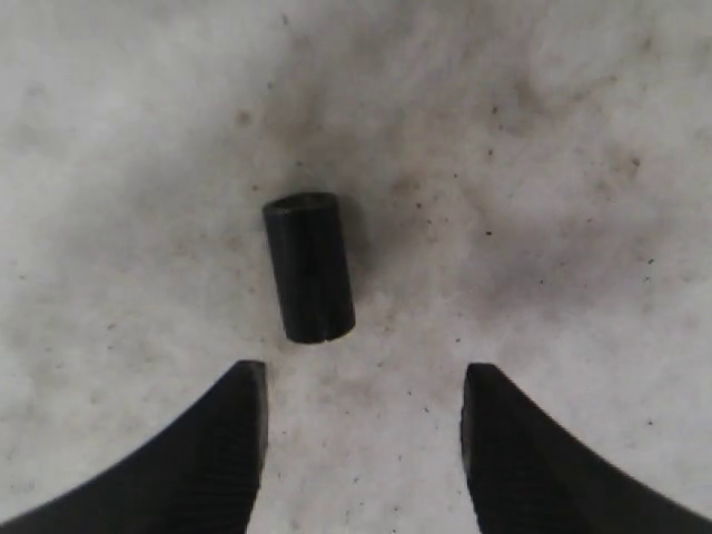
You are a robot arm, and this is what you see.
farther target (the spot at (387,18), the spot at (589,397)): the spot at (589,397)
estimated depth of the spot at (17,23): 12.3cm
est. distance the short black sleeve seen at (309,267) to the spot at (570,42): 8.2cm
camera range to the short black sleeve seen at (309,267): 12.6cm
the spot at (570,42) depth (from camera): 13.2cm
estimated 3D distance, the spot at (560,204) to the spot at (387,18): 6.3cm
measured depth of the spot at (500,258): 14.5cm
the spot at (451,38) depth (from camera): 13.0cm
